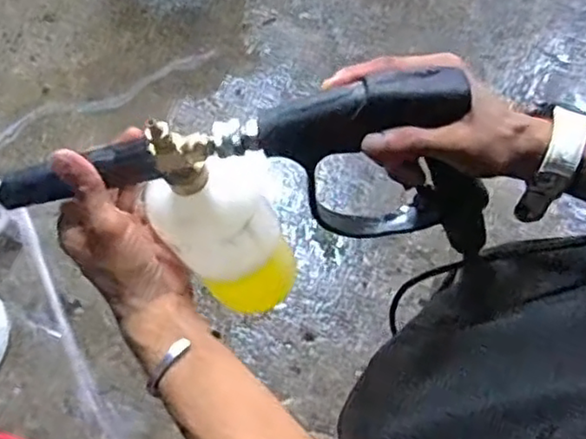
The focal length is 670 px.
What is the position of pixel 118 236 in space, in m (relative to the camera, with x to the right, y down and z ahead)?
(-0.109, 0.010, 0.414)

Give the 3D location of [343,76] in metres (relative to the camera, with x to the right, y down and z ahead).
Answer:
(0.031, -0.091, 0.418)

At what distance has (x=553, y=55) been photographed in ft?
5.24

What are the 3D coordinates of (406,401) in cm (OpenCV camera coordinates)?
(7.7, 12.2, 46.5)

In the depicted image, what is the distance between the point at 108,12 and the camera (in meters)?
1.68

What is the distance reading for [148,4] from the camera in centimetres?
167.6

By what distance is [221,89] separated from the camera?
5.158 ft

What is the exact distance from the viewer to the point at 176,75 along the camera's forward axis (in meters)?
1.62

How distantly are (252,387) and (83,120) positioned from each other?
4.218 feet

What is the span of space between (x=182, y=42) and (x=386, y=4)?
0.52m

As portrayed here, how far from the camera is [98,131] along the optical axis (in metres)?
1.58

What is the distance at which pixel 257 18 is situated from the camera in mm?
1634

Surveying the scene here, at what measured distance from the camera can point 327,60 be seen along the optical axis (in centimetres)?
159.9

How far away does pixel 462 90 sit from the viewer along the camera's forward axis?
1.318 ft
